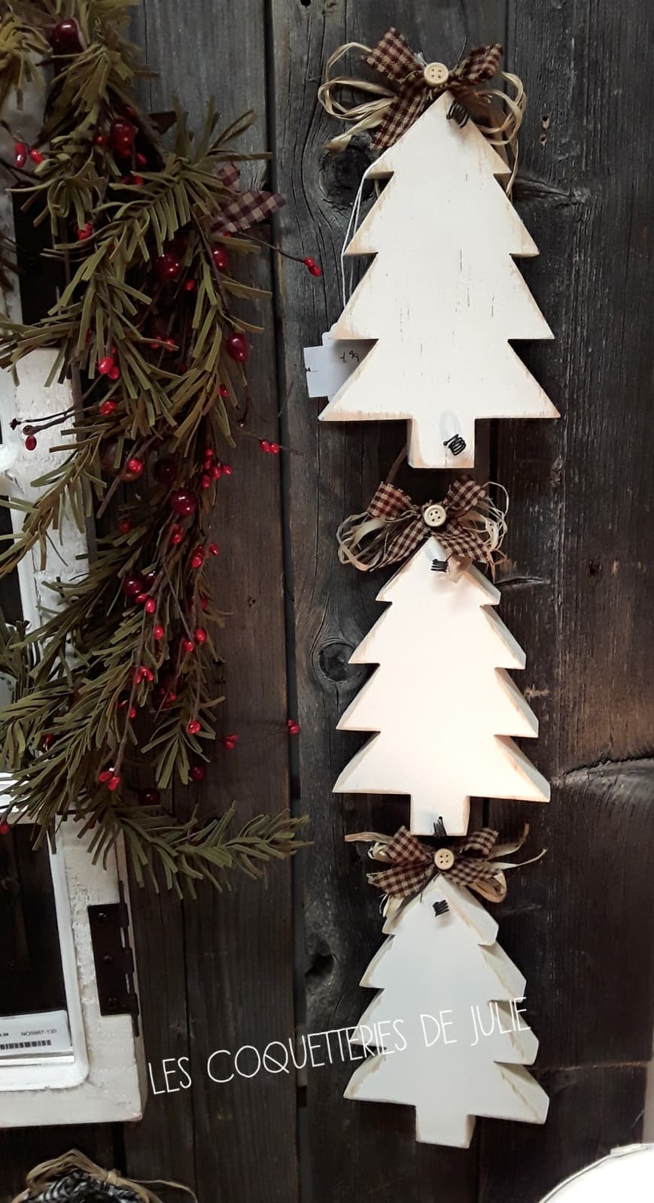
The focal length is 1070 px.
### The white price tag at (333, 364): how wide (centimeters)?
approx. 3.4 centimeters

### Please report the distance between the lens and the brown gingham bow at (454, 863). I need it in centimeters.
approx. 73.1 centimeters

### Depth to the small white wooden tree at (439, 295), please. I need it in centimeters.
approx. 65.0 centimeters

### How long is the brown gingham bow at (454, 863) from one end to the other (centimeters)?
approx. 13.2 centimeters

